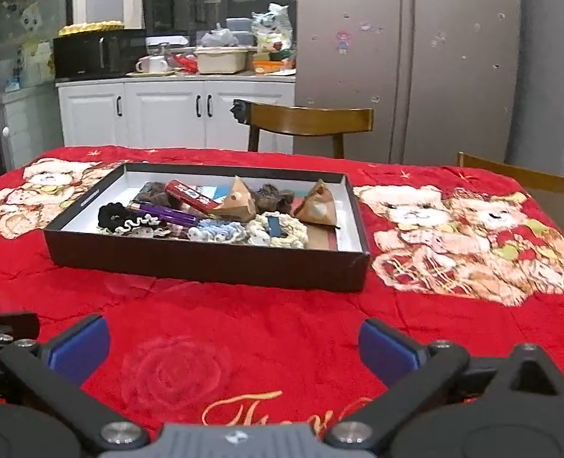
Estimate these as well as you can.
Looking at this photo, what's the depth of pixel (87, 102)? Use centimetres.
192.0cm
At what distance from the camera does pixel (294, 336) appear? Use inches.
12.0in
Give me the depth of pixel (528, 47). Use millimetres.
1279mm
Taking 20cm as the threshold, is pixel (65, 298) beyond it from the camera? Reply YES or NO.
YES
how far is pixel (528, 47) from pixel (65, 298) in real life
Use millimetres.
1764mm
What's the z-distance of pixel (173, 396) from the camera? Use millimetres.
240mm
